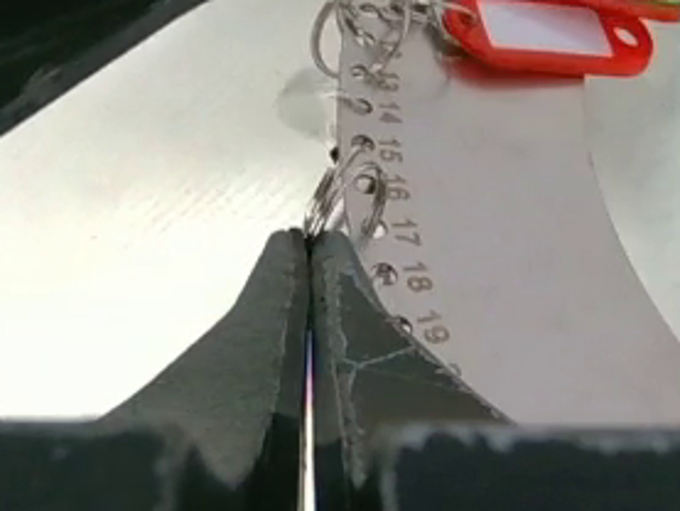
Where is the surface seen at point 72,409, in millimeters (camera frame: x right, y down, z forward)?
(-79, 44, 288)

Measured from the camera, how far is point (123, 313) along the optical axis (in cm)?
28.0

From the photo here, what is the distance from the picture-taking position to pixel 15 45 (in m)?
0.10

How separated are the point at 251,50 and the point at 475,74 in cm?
9.1

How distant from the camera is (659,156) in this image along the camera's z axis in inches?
9.20

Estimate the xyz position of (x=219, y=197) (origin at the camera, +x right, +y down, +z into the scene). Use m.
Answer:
(-0.034, -0.017, 0.269)

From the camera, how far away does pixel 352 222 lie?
157mm

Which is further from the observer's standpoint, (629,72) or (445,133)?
(629,72)

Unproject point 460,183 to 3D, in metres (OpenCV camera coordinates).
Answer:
(0.022, -0.014, 0.175)

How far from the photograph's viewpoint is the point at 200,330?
273 millimetres

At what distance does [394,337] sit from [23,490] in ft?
0.23

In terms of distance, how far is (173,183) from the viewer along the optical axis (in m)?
0.27

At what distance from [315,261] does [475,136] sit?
0.214 ft

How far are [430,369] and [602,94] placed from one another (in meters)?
0.16

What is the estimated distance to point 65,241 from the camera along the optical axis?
284mm

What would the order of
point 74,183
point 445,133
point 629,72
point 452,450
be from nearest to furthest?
point 452,450 → point 445,133 → point 629,72 → point 74,183

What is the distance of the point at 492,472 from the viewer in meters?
0.03

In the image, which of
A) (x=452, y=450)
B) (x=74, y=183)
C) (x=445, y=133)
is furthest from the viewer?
(x=74, y=183)

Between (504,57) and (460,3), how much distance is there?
15 mm

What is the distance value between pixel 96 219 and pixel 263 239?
53 mm

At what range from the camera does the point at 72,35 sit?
0.10 metres
